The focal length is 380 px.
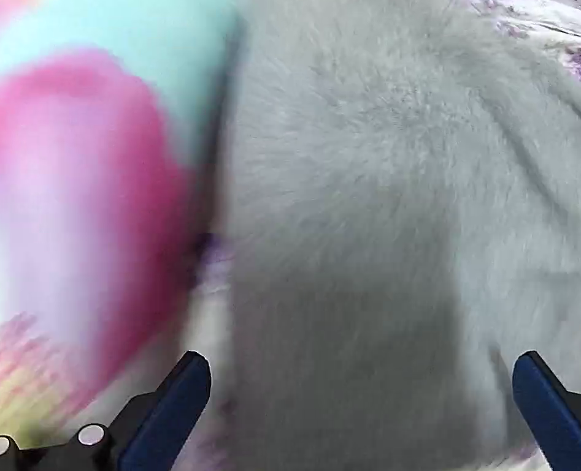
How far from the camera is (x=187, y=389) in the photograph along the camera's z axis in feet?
0.340

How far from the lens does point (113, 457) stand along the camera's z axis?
0.218 ft

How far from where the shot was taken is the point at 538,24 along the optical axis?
0.218 meters

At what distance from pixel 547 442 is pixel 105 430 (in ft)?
0.372

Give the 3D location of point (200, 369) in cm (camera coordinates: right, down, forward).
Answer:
(-3.0, 4.2, 11.3)

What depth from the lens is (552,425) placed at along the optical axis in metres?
0.072

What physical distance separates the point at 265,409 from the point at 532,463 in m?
0.160

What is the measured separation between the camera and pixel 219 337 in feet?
0.563

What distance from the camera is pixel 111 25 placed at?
5.73 inches

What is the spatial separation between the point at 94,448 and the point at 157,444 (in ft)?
0.062

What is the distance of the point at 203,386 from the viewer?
11.4cm

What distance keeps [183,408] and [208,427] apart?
0.075 meters

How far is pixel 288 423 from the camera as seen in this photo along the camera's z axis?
15.4 cm

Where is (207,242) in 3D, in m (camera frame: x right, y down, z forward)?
(-0.043, 0.003, 0.191)

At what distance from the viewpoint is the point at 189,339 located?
177 millimetres

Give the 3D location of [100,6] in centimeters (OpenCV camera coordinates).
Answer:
(-9.7, -10.9, 14.1)
